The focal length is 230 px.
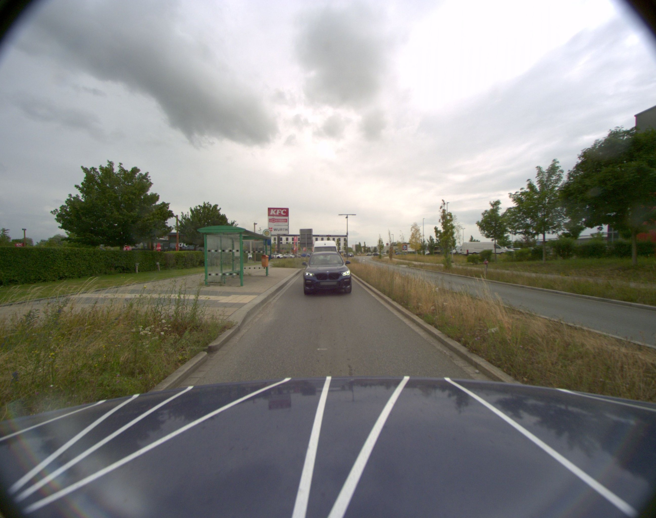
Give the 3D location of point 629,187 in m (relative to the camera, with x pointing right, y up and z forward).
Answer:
(15.42, 3.79, 11.85)

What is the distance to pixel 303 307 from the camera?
7.41 meters

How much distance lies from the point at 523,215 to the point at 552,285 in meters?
13.1

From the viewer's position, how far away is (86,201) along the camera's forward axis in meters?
12.3

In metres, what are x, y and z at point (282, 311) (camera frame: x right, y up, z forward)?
(-1.42, -1.52, 6.93)

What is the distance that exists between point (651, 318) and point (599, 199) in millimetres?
10396

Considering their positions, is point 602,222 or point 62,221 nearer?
point 62,221

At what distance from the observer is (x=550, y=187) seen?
59.3 ft

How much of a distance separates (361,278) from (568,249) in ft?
72.1

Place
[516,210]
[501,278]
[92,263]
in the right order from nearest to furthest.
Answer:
[92,263], [501,278], [516,210]

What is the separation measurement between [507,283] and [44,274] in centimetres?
2085

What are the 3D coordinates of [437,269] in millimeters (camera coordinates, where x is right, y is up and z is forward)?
(9369, -678, 19867)

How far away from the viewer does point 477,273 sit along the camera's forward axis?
14.5 meters

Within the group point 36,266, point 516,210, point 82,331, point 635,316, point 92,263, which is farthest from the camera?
point 516,210

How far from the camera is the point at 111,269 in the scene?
41.1 feet

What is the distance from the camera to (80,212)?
38.1ft

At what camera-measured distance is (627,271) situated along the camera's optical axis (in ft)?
42.5

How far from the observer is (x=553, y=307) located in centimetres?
725

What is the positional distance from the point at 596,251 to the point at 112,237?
114ft

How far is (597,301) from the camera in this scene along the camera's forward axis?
7.80m

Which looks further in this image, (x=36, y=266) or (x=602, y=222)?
(x=602, y=222)

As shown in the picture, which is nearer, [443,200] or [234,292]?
[234,292]

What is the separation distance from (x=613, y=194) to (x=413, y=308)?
15.3 m
